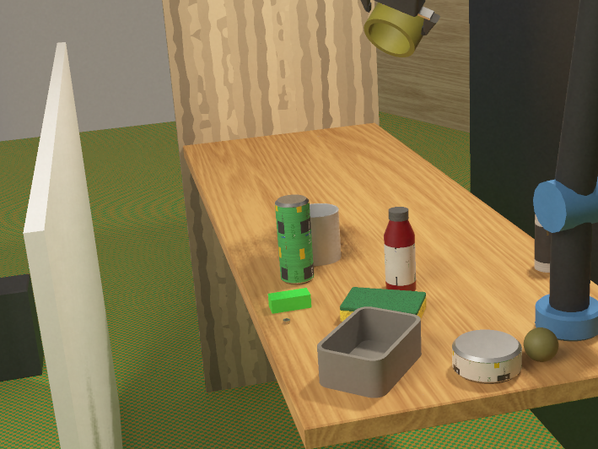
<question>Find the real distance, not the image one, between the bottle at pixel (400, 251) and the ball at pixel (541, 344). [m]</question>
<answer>0.29</answer>
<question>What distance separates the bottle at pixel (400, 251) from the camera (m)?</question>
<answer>1.37</answer>
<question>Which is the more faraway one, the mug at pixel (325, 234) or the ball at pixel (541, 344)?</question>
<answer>mug</answer>
